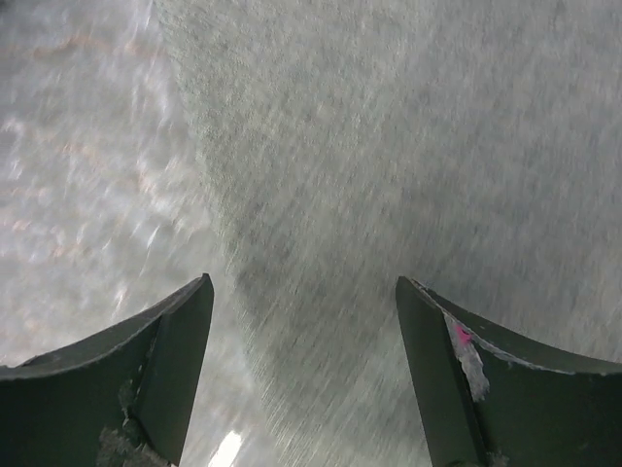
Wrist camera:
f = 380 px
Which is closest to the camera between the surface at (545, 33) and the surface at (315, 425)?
The surface at (545, 33).

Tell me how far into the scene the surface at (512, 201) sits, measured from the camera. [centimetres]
About 13.7 centimeters.

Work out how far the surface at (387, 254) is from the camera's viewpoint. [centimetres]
About 15.5 centimeters.

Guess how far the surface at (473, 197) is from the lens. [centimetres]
About 14.2 centimeters.

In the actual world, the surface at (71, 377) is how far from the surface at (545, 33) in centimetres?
About 16.8 centimeters.

